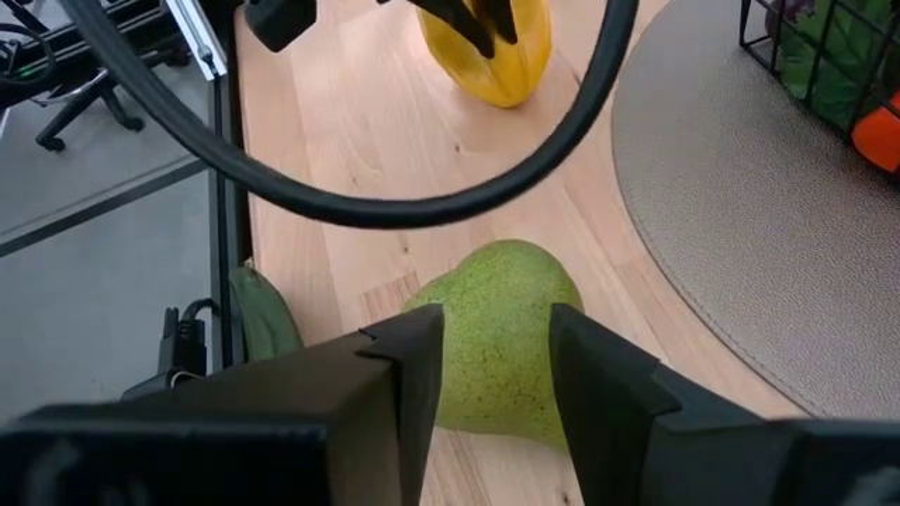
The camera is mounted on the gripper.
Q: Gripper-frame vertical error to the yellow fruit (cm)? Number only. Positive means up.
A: +5.9
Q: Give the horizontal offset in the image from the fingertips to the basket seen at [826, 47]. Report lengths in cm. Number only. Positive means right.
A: +16.8
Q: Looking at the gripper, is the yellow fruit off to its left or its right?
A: right
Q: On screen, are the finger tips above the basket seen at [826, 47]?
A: nope
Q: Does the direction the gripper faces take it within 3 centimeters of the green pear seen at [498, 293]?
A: yep
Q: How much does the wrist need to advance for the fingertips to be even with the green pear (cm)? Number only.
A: 4.5
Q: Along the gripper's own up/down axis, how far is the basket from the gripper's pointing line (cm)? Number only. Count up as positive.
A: +7.3
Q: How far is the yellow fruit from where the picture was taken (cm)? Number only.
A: 27.0
